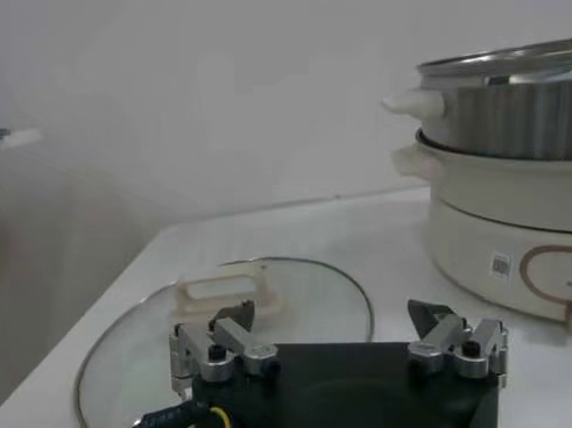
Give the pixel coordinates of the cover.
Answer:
[287,291]

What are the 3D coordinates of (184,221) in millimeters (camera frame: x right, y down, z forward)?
(-190, 14, 736)

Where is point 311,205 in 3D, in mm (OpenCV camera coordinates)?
(48, -16, 700)

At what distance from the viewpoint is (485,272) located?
1.095 feet

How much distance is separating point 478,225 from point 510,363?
0.12 m

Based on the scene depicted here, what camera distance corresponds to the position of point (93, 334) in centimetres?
43.3

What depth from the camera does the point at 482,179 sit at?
0.31 metres

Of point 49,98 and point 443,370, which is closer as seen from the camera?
point 443,370

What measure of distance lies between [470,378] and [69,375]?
0.37 metres

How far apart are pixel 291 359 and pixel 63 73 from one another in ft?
2.21

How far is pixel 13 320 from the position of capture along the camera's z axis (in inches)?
32.67

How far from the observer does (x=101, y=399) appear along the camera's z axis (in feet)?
1.08

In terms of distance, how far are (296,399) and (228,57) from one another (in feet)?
1.95

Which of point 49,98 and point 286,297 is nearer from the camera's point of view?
point 286,297

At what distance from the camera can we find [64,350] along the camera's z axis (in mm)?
413

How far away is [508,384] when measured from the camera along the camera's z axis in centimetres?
26.5

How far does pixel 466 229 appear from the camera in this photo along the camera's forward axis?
13.40 inches

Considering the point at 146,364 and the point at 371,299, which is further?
the point at 371,299
